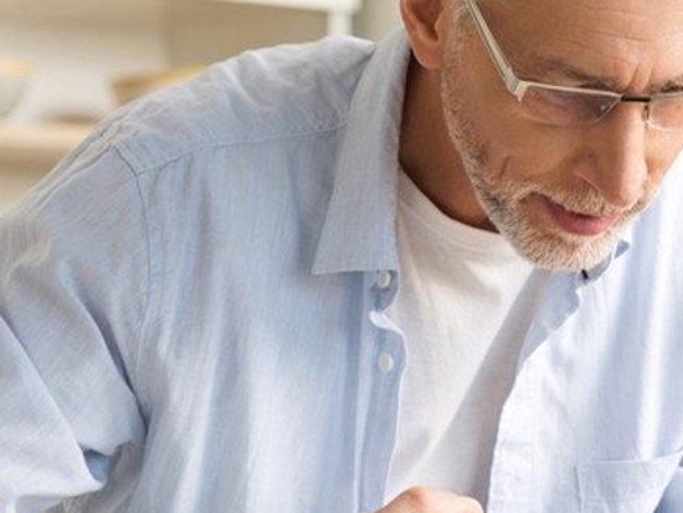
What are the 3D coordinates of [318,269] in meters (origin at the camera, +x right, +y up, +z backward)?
(-0.02, -0.01, -1.80)

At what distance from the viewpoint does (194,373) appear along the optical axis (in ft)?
5.82

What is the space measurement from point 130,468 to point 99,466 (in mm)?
36

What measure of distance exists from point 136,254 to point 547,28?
0.37 m

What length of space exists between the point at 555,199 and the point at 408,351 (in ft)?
0.75

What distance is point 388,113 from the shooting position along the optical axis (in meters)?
1.83

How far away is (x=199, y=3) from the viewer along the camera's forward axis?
3376 mm

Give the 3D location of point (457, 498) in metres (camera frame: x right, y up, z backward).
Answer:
(0.07, -0.15, -1.37)

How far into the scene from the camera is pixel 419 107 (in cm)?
188

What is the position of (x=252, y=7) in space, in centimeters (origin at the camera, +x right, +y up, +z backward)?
(-13, 36, -339)

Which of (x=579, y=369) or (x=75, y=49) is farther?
(x=75, y=49)

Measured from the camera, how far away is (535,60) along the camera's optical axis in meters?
1.63

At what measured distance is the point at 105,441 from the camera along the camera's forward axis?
1756 mm

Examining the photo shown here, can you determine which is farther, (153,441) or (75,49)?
(75,49)

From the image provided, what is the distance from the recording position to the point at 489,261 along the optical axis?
187cm

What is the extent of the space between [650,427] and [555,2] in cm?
44

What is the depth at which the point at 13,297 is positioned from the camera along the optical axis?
5.68ft

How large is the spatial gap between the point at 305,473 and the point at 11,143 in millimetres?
1417

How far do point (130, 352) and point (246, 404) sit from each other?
98mm

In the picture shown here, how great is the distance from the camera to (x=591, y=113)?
1.64 meters
